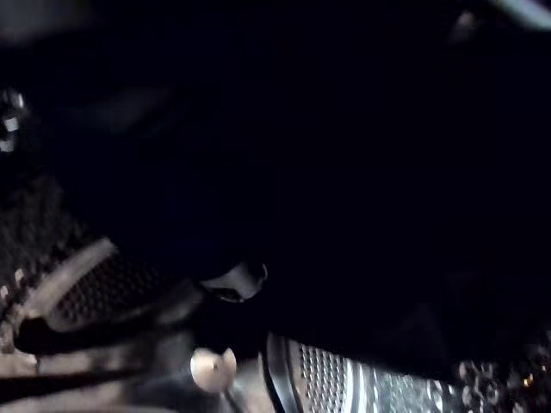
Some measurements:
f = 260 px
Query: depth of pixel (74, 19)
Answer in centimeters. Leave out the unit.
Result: 5.0
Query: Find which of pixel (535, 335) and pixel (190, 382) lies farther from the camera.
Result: pixel (190, 382)
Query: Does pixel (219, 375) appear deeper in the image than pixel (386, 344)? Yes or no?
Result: Yes.
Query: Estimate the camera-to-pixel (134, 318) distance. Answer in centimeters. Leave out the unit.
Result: 10.2
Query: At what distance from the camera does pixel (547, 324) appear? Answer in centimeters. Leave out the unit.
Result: 6.3
